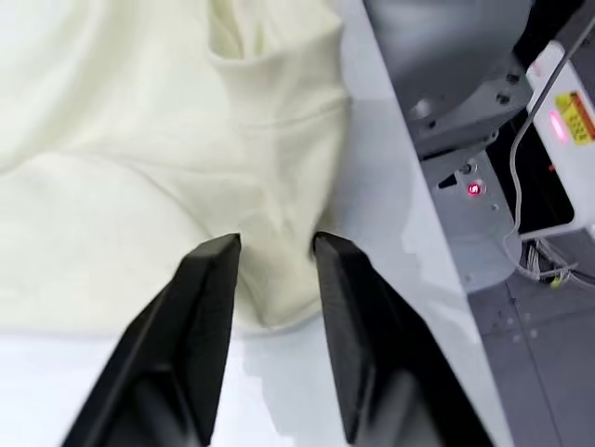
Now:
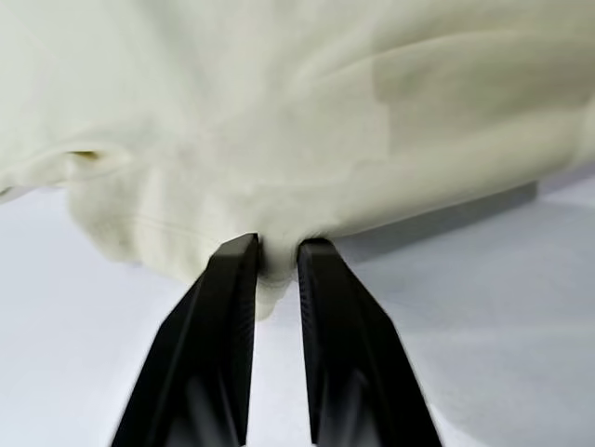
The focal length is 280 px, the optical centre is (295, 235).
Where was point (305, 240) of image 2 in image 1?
on the gripper
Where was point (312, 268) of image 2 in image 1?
on the gripper
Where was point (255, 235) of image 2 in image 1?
on the gripper
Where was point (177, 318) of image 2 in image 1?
on the gripper
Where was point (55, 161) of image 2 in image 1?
out of view
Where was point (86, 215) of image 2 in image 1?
out of view
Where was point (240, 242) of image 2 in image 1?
on the gripper
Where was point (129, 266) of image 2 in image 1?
out of view
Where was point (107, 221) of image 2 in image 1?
out of view
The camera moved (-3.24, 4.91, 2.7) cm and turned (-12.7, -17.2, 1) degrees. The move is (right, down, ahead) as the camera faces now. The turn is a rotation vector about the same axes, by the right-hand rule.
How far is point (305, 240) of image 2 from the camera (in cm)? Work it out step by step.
In image 1: it moves with the camera, so can't triangulate
Estimated depth ≈ 8.4 cm
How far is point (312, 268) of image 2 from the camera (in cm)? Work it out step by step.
In image 1: it moves with the camera, so can't triangulate
Estimated depth ≈ 7.0 cm
